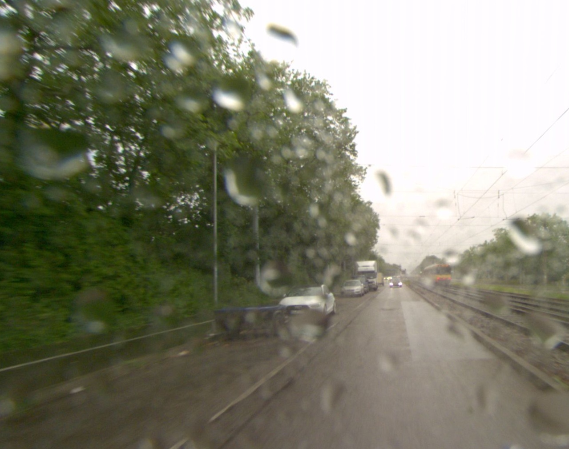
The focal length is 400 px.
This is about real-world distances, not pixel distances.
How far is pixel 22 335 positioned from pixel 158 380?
4276mm

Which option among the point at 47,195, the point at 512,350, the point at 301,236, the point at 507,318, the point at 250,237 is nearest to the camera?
the point at 512,350

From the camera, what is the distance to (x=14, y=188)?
11192 mm

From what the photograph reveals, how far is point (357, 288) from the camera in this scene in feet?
109

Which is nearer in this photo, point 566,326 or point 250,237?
point 566,326

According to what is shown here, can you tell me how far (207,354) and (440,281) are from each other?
184 feet

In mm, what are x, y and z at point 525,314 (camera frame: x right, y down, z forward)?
(10011, 3643, 14764)

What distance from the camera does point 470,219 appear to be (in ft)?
87.7

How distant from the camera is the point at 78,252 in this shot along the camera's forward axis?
12.8m

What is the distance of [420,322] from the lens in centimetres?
1356

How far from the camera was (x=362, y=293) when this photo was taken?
33282 mm

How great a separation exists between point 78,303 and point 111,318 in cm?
246

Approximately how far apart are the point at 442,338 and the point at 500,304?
1232 cm

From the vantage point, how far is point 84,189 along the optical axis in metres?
16.5

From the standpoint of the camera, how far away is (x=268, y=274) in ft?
106

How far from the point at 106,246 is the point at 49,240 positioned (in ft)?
6.99

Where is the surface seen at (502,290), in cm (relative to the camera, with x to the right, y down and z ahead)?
(1984, 581, 3314)

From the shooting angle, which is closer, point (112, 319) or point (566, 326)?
point (566, 326)

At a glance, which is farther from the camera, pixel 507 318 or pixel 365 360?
pixel 507 318

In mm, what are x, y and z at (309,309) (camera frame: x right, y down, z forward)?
(994, 3082, 14699)

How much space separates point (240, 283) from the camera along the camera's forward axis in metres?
23.9

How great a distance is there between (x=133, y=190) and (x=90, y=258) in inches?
286

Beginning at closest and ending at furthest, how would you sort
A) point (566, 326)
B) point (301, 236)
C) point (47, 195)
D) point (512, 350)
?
1. point (512, 350)
2. point (566, 326)
3. point (47, 195)
4. point (301, 236)
